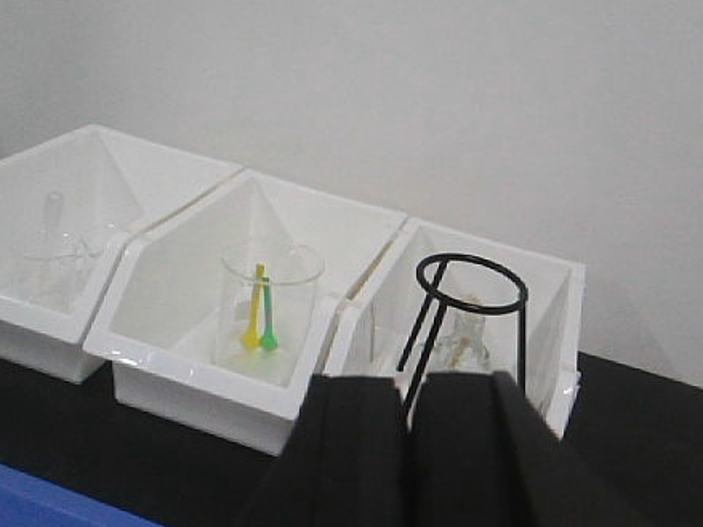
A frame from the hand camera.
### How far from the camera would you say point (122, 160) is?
75.4 cm

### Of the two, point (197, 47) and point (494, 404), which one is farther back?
point (197, 47)

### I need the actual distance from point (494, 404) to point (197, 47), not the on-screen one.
70.4 cm

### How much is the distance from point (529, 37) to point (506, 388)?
59.4 cm

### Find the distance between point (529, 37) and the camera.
65.2 cm

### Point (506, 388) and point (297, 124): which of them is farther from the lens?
point (297, 124)

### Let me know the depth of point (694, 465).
61.9 cm

